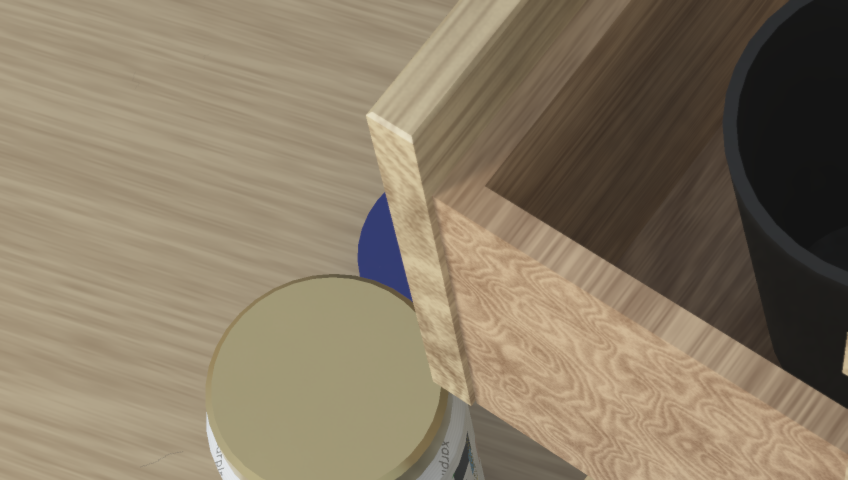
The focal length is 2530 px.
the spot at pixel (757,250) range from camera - 22 inches
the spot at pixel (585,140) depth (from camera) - 23 inches
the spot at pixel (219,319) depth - 33 inches
